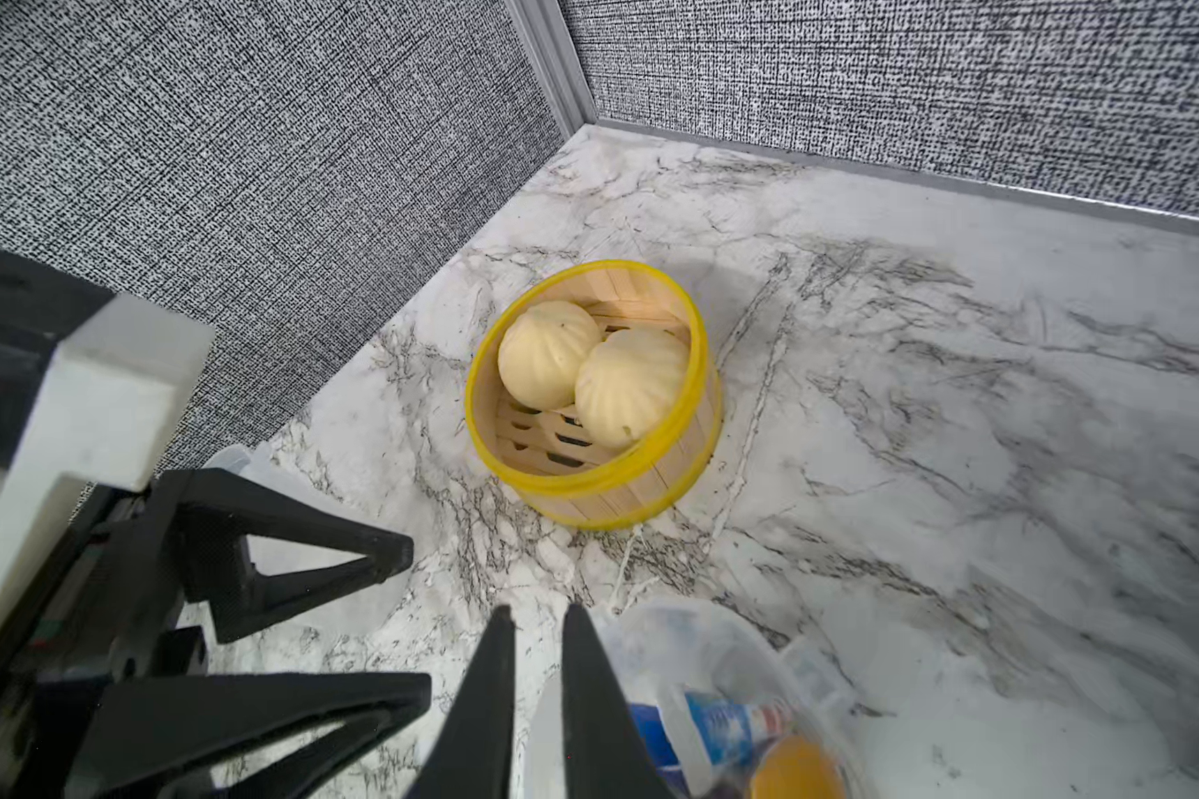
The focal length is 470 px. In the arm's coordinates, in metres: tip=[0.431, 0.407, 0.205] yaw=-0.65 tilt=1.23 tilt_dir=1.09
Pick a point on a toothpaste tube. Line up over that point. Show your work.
Toothpaste tube: pixel (727, 724)
Spot straight below the gripper: (713, 738)
Gap right in the image ≈ 0.024 m
Gap up in the image ≈ -0.009 m (measured in the arm's xy plane; from this camera angle, the point appears above the landing spot)
Image right, in the arm's axes = (cos(yaw), sin(yaw)) = (cos(-0.65), sin(-0.65)) = (0.796, -0.605)
Image up, in the arm's axes = (-sin(yaw), cos(yaw)) = (0.605, 0.796)
Move = gap right · image right + gap up · image up = 0.024 · (0.796, -0.605) + (-0.009) · (0.605, 0.796) = (0.014, -0.022) m
New position = tip + move = (0.431, 0.407) + (0.014, -0.022) = (0.445, 0.385) m
Distance to move = √(0.014² + (-0.022)²) = 0.026 m
Lined up before moving (within 0.02 m)? 0.026 ≥ 0.02, so no
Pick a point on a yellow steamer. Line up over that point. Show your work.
Yellow steamer: pixel (609, 483)
Spot straight below the gripper: (713, 738)
Gap right in the image ≈ -0.020 m
Gap up in the image ≈ 0.099 m
Image right, in the arm's axes = (cos(yaw), sin(yaw)) = (cos(-0.65), sin(-0.65)) = (0.796, -0.605)
Image up, in the arm's axes = (-sin(yaw), cos(yaw)) = (0.605, 0.796)
Move = gap right · image right + gap up · image up = -0.020 · (0.796, -0.605) + 0.099 · (0.605, 0.796) = (0.044, 0.091) m
New position = tip + move = (0.431, 0.407) + (0.044, 0.091) = (0.475, 0.498) m
Distance to move = √(0.044² + 0.091²) = 0.101 m
Lined up before moving (within 0.02 m)? 0.101 ≥ 0.02, so no
